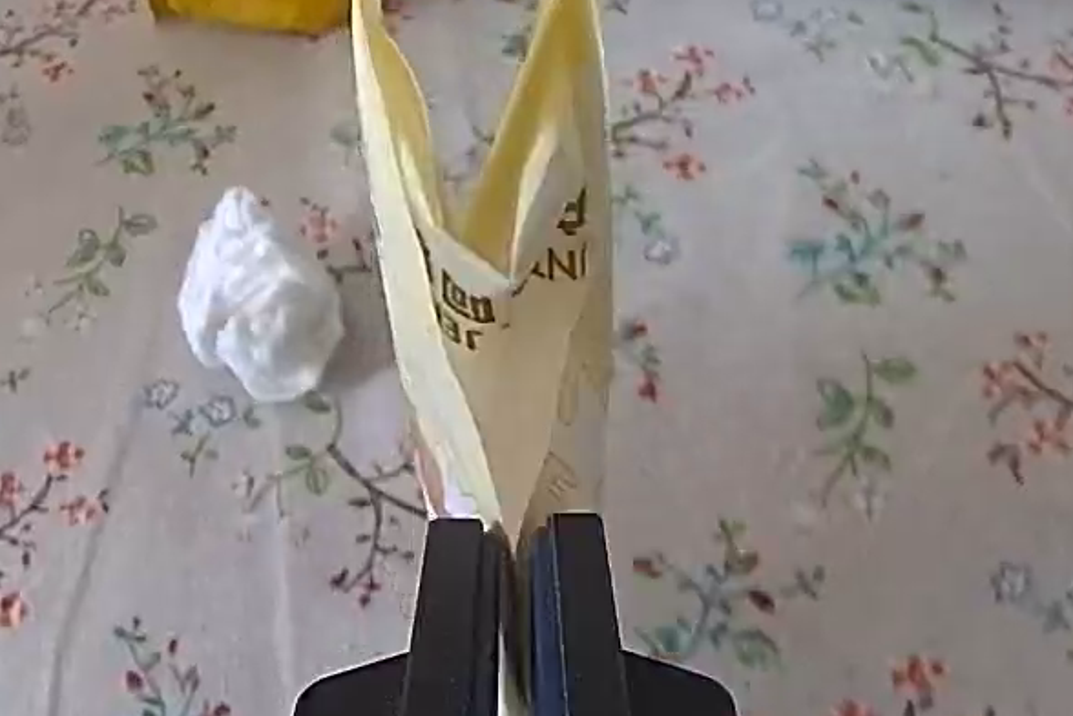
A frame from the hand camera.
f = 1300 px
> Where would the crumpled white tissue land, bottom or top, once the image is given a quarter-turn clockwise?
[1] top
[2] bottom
[1] top
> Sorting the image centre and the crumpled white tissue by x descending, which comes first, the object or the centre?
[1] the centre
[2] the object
[1] the centre
